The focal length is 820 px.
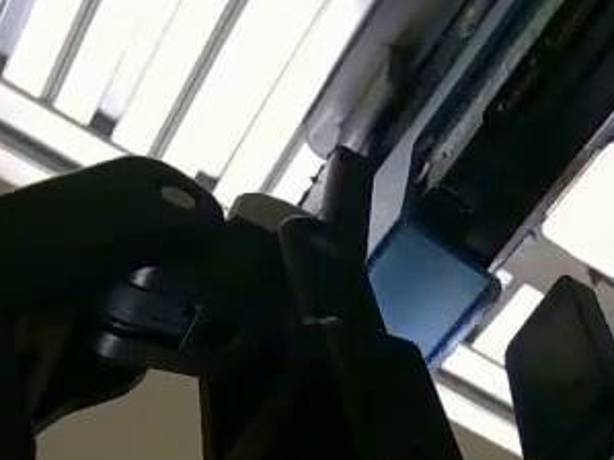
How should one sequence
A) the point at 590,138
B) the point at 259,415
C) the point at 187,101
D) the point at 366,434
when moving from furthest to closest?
the point at 187,101 → the point at 590,138 → the point at 259,415 → the point at 366,434

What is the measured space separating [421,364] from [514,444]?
0.28 m

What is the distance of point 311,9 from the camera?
0.28 meters

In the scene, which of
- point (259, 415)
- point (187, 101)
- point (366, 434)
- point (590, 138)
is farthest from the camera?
point (187, 101)

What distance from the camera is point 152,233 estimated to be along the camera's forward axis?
104 millimetres

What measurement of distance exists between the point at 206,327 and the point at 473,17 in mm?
167

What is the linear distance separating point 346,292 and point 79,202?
35mm

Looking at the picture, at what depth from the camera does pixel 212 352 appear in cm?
11.0

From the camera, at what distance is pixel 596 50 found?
0.388ft

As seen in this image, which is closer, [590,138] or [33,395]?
[33,395]

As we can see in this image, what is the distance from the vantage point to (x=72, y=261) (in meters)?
0.09

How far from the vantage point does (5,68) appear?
306 mm

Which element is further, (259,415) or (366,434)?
(259,415)

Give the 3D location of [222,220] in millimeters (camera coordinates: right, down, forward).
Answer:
(-11, -1, 117)

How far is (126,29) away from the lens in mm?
291

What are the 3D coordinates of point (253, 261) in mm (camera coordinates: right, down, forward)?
(-7, 4, 114)

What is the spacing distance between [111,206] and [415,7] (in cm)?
18.1

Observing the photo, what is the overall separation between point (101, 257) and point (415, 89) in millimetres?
185

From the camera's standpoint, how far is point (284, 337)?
107mm

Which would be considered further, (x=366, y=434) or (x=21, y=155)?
(x=21, y=155)

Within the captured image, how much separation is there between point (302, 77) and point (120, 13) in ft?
0.21

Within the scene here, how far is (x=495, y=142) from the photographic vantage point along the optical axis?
0.13m

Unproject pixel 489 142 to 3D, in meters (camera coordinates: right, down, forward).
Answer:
(0.029, -0.014, 0.129)
